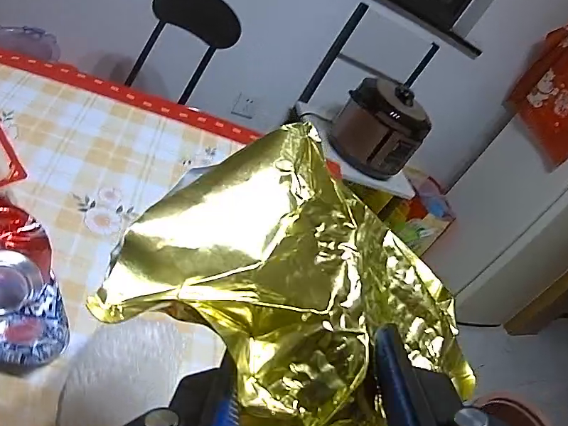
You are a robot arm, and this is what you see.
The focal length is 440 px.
Operator: If the items were listed from top to bottom as they appear in the image, would the rice cooker come before the gold foil wrapper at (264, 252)?
Robot: yes
Operator: Sliding the camera sideways to centre the rice cooker, which way should it move, left or right?
Robot: right
Operator: Suppose I flip the picture like a mirror. Where does the gold foil wrapper land relative to the rice cooker: right or left?
Robot: right
Operator: If a banner gradually covered the image from the bottom up, which of the rice cooker or the gold foil wrapper would be hidden first?
Robot: the gold foil wrapper
